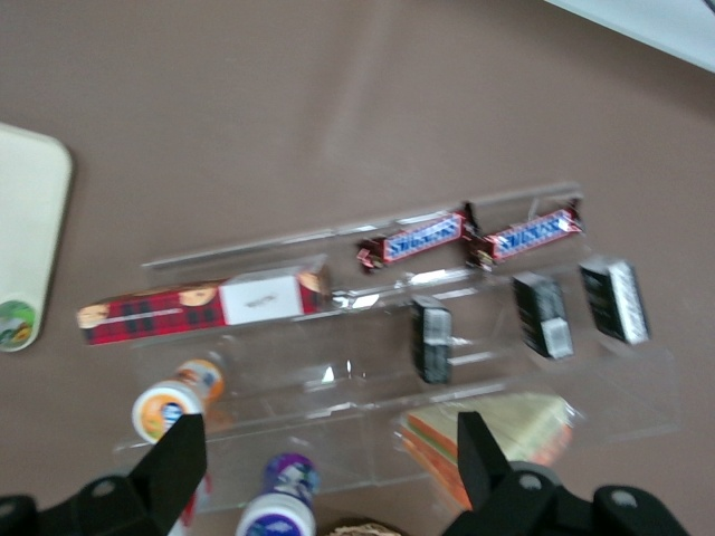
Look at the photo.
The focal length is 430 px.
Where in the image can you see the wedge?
column 532, row 427
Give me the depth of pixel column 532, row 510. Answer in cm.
About 8.6 centimetres.
